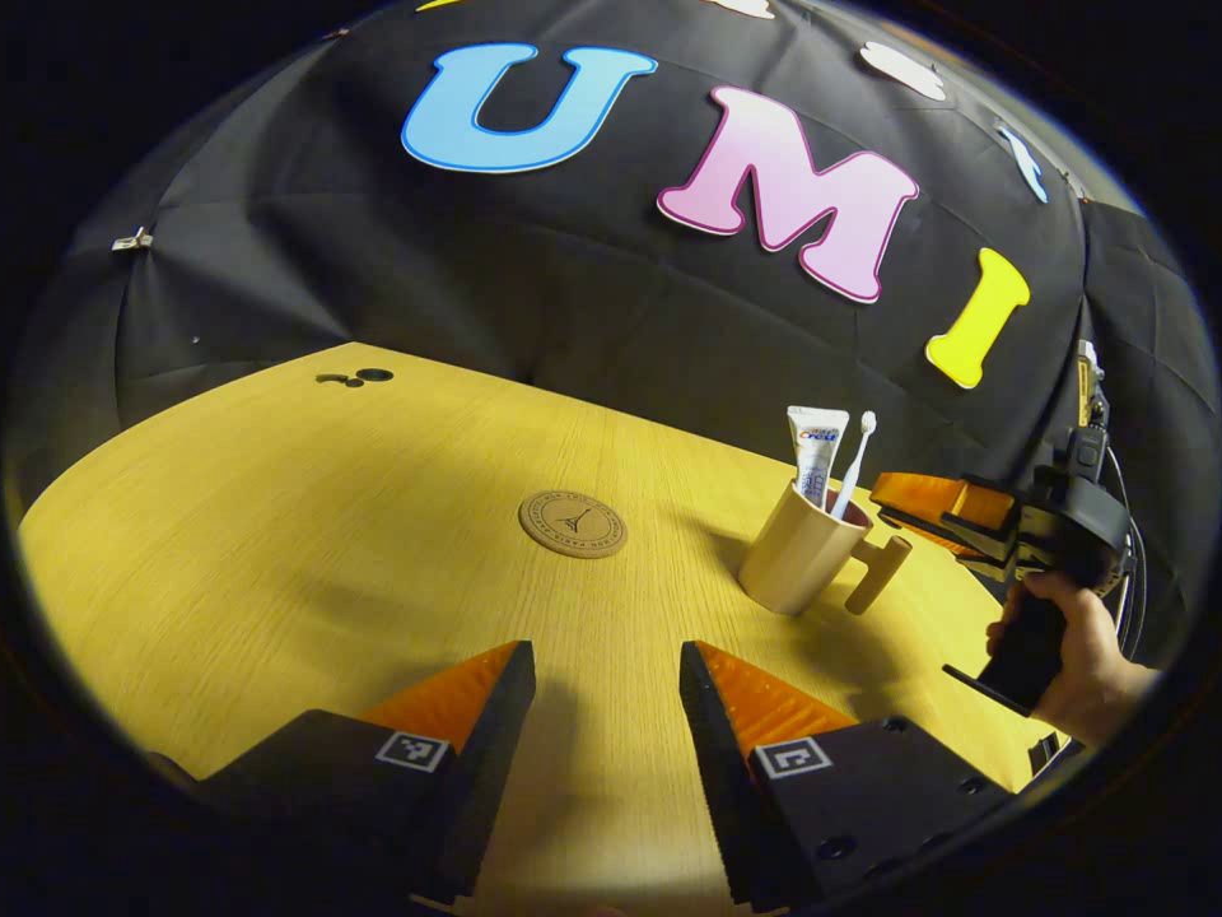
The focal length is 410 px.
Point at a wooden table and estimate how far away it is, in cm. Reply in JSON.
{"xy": [312, 548], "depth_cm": 20.1}
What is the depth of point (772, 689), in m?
0.104
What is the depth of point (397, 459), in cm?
33.0
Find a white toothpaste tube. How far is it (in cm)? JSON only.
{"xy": [817, 446], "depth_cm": 29.3}
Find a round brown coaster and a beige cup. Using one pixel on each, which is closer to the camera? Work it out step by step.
Round brown coaster: at (572, 524), depth: about 32.7 cm
Beige cup: at (793, 561), depth: about 27.7 cm
Comparison: 27.7 < 32.7
Closer: beige cup
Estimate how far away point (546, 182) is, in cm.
39.9
